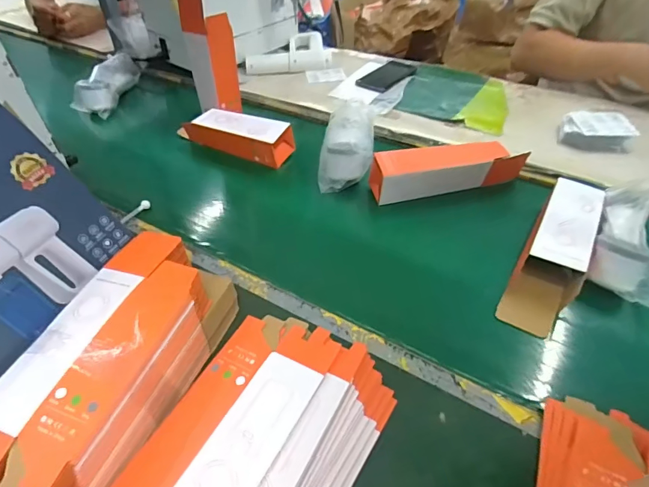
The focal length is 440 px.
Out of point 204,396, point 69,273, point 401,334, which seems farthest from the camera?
point 401,334

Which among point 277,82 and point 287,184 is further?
point 277,82

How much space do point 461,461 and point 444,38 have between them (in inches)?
72.45

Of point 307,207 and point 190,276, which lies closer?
point 190,276

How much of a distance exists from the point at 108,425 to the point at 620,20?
116.7 cm

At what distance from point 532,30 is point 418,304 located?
0.751 metres

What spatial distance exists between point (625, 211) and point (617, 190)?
0.141 ft

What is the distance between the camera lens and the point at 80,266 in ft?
1.587

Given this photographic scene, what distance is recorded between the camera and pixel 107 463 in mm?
375

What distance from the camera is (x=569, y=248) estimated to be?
54.1 centimetres

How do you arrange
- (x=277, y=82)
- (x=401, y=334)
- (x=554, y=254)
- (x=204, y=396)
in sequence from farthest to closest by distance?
(x=277, y=82), (x=401, y=334), (x=554, y=254), (x=204, y=396)

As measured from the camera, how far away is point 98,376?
38.2 centimetres

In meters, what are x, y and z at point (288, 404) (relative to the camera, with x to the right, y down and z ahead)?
(-0.034, 0.150, 0.405)

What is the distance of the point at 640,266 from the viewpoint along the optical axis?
0.512 m

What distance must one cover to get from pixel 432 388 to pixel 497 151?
39.9 cm

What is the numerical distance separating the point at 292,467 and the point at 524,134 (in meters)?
0.749

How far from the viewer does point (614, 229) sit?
54.7 cm

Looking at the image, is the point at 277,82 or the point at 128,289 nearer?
the point at 128,289

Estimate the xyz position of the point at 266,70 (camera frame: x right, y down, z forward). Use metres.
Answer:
(-0.138, -0.412, 1.035)

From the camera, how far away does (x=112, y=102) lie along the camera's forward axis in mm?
926

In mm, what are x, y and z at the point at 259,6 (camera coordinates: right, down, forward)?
(-152, -553, 1018)

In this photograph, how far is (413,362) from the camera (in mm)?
480

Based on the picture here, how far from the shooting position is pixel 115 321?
0.420 m
